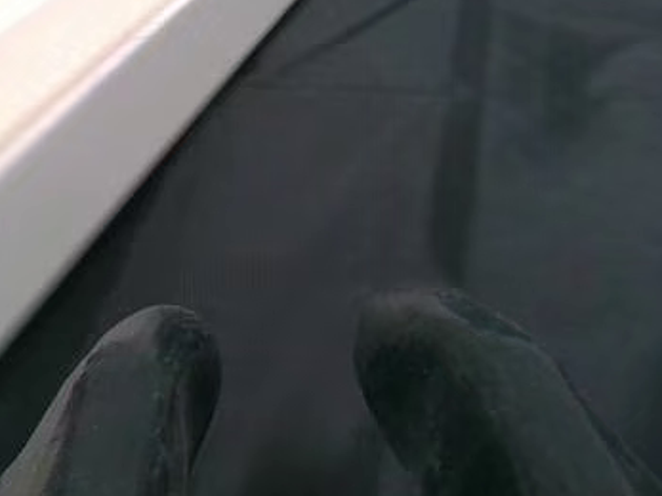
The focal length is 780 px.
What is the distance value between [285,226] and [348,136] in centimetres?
4.7

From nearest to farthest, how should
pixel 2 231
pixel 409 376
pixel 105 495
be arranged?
1. pixel 105 495
2. pixel 409 376
3. pixel 2 231

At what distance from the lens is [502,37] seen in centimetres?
28.1

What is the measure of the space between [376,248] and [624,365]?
0.194 ft

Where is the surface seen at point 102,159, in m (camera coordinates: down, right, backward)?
(-0.022, -0.057, -0.188)

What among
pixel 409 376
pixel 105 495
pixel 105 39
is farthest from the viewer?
pixel 105 39

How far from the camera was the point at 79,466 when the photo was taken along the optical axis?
0.204 ft

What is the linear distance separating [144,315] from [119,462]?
0.091 ft

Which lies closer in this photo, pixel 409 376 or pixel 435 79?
pixel 409 376

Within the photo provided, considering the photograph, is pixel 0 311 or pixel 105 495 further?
pixel 0 311

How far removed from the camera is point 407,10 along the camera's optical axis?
305 mm

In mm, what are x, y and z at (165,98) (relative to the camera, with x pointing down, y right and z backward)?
(-42, -47, -215)

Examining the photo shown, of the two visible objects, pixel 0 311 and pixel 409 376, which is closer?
pixel 409 376

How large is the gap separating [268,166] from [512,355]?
0.148 m

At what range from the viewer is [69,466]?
0.204 feet

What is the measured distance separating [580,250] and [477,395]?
0.121 metres

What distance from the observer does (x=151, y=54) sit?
8.15 inches

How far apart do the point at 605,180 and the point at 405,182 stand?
0.050 m

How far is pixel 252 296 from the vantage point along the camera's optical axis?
17.4 cm

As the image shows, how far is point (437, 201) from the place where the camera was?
203 mm

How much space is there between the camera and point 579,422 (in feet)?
0.229

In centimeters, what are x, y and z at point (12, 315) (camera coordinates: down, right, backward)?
(1.4, -6.7, -15.7)

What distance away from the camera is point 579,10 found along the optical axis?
300 millimetres
